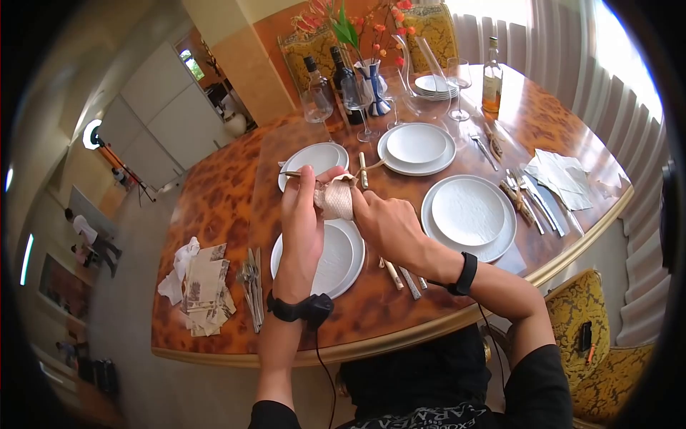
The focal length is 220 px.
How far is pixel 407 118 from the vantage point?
709 mm

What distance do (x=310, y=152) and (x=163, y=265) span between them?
2.526 ft

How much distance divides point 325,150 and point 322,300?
0.48m

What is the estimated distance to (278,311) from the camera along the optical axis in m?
0.29

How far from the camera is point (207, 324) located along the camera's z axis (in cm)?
47.6

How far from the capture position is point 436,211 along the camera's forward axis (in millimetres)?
453

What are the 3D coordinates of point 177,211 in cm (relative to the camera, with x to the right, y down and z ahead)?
(-82.1, -3.0, 87.1)

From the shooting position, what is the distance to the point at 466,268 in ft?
0.87

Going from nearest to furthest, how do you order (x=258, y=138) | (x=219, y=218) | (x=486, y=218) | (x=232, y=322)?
(x=486, y=218) < (x=232, y=322) < (x=219, y=218) < (x=258, y=138)

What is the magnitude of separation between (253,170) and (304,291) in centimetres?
64.8

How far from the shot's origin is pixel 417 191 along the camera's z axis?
0.52 m

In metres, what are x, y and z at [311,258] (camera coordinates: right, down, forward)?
(-0.041, 0.054, 0.287)

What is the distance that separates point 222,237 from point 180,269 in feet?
0.68

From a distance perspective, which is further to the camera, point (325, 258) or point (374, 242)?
point (325, 258)

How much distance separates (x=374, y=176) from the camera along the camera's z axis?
23.54 inches

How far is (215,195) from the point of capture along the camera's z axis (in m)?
0.80

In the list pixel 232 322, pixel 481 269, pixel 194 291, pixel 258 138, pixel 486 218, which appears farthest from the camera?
pixel 258 138

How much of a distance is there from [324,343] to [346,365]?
0.25 m

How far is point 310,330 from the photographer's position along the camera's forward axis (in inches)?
12.83

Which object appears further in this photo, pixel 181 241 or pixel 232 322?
pixel 181 241

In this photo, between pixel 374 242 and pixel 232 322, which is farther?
pixel 232 322

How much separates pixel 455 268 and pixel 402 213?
0.11 meters

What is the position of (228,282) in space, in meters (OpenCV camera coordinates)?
(-0.317, 0.181, 0.540)
